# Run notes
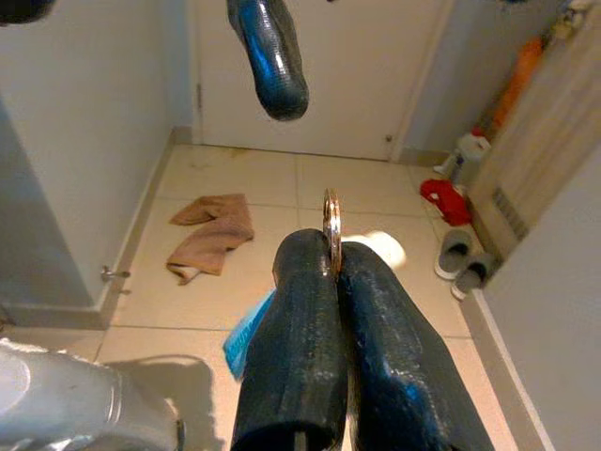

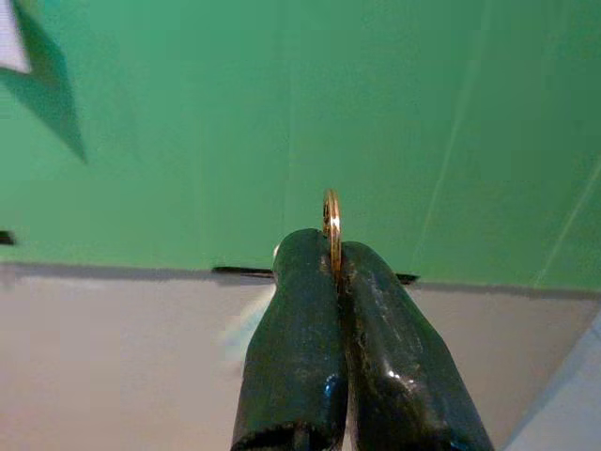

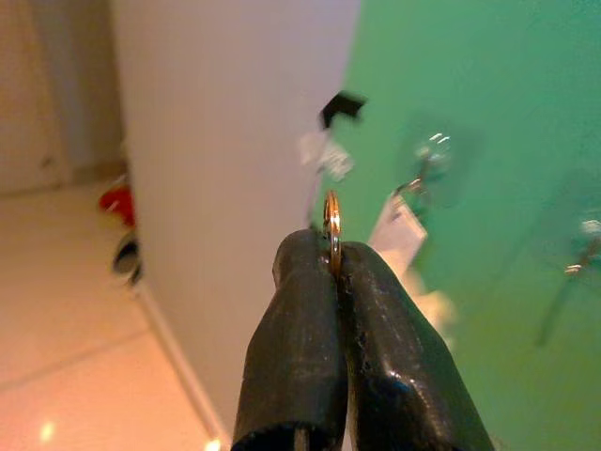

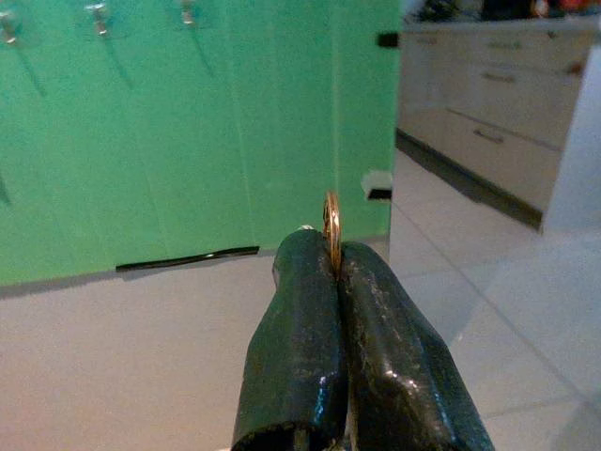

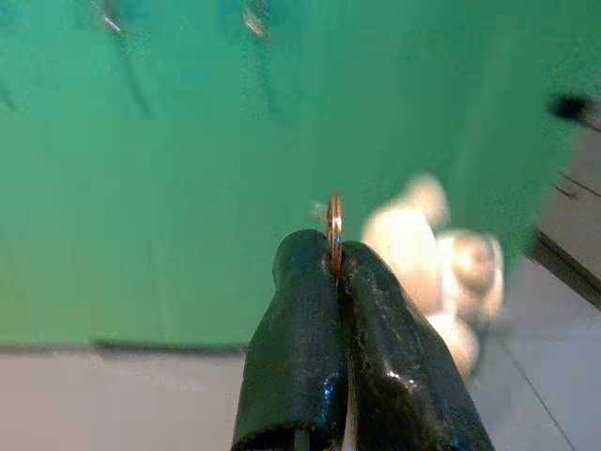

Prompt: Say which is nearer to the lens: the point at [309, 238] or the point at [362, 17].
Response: the point at [309, 238]

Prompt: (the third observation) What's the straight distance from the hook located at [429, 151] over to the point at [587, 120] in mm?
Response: approx. 71 mm

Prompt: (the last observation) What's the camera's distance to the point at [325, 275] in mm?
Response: approx. 73 mm

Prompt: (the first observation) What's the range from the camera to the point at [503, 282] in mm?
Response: approx. 1010 mm

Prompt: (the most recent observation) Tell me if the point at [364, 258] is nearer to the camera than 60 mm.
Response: no

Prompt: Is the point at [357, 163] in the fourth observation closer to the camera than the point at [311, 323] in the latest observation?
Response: no

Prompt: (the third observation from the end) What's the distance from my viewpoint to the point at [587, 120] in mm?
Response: approx. 152 mm

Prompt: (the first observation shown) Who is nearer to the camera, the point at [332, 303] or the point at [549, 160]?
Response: the point at [332, 303]

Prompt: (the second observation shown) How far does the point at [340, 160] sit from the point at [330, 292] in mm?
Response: approx. 217 mm

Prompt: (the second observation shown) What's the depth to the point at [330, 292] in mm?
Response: approx. 69 mm

